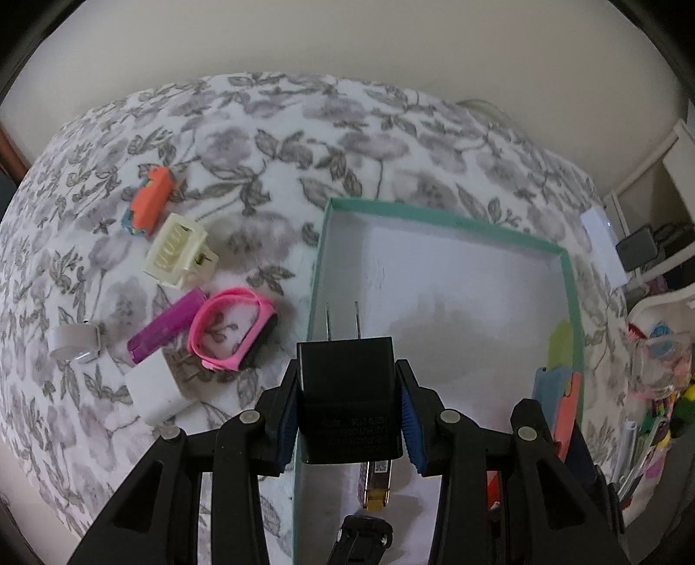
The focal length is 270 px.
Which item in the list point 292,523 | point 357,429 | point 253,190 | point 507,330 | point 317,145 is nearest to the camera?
point 357,429

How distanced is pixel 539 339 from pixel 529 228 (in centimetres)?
12.0

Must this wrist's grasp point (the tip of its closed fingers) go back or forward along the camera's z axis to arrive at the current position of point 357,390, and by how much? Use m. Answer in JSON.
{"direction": "back", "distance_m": 0.033}

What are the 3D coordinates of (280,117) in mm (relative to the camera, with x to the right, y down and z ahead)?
(-74, -205, 245)

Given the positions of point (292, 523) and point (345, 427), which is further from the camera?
point (292, 523)

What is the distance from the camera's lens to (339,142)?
0.773 feet

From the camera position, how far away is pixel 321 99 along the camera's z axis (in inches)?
10.26

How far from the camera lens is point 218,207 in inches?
8.04

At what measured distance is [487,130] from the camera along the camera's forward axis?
27.6cm

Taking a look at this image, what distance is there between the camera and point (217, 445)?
0.060m

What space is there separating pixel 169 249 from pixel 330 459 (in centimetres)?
17.6

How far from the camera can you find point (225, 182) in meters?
0.212

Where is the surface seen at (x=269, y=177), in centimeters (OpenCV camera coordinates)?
(-7.0, -10.9, 21.7)

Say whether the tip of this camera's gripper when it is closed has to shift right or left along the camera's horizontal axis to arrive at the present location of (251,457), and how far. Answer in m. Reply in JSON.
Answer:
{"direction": "left", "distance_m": 0.026}

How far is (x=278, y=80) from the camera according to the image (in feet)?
0.896

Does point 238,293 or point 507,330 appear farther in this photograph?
point 507,330

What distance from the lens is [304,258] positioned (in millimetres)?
197

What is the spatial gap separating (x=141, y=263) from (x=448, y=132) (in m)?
0.359

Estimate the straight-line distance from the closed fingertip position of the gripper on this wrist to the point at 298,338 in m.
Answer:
0.060

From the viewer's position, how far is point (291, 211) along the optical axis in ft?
0.683

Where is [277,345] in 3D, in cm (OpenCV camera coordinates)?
(-4.7, 3.2, 17.7)

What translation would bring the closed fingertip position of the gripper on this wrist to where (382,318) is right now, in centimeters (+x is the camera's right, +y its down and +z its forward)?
(2.6, -2.1, 5.5)

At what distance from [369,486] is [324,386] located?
9.0 centimetres

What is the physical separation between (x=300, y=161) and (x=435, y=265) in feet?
0.505

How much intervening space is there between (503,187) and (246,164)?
27.3cm

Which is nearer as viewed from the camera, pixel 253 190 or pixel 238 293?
pixel 238 293

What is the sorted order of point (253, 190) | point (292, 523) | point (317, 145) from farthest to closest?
1. point (317, 145)
2. point (253, 190)
3. point (292, 523)
